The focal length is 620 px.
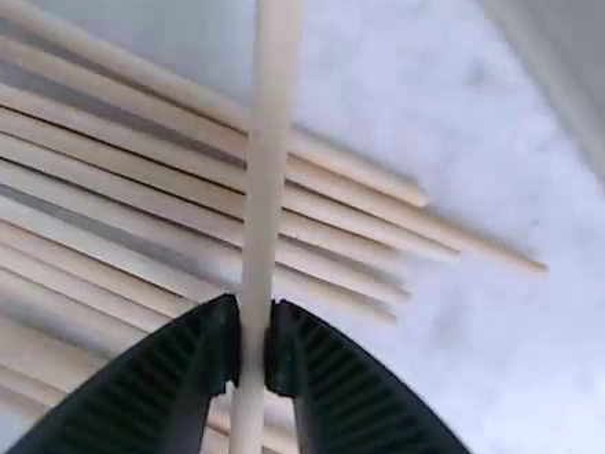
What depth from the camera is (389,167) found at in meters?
0.151

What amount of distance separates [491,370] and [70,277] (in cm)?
10.9

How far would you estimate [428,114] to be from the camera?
14.9 centimetres

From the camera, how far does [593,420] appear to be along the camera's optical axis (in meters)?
0.165

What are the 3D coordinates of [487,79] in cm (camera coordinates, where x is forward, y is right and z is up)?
(14.8, 4.3, 3.5)

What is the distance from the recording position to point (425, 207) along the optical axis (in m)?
0.153

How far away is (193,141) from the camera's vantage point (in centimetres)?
14.7

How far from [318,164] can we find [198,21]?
43 millimetres

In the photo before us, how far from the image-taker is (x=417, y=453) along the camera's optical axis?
3.38 inches

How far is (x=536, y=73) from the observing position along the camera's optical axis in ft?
0.485

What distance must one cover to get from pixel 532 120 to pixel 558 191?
0.019m

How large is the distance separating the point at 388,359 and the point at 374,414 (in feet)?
0.221

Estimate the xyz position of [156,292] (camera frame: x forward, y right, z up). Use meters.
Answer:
(0.154, -0.037, -0.016)

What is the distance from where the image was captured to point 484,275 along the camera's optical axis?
157 mm

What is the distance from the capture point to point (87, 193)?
14.8cm

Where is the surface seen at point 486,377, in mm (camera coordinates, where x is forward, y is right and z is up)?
(162, 47, -39)

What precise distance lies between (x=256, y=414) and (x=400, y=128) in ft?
0.243

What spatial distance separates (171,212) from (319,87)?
0.047m
